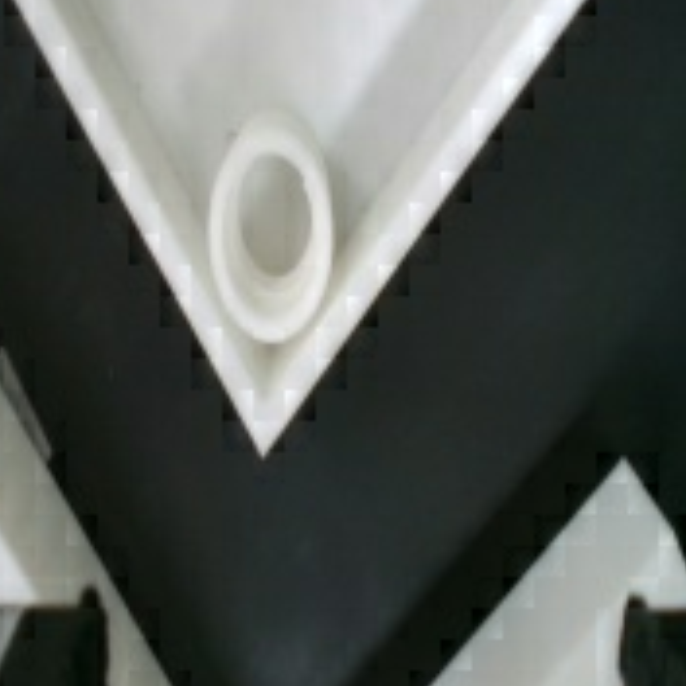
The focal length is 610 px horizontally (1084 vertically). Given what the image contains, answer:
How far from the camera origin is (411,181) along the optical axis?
186 millimetres

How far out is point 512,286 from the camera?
0.728 ft

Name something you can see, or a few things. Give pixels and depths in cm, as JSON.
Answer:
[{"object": "round white screw socket", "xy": [274, 224], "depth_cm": 21.0}]

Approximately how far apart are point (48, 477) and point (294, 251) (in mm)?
99

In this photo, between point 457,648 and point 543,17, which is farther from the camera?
point 457,648

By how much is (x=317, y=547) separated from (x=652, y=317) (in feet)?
0.432

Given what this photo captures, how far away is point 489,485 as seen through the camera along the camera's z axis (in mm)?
235

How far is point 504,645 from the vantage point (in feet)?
0.752

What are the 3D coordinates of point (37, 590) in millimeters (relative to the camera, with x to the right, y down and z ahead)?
(-98, 45, 195)

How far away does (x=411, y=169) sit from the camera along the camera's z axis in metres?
0.196

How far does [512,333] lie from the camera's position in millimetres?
225

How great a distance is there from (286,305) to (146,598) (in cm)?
9.6

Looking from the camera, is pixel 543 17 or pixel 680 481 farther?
pixel 680 481

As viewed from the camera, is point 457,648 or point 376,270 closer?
point 376,270

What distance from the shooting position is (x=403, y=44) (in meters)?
0.204

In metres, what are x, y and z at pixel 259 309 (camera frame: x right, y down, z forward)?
(-0.025, -0.006, 0.186)

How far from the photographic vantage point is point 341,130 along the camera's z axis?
20.8 centimetres

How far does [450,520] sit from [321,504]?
0.161ft
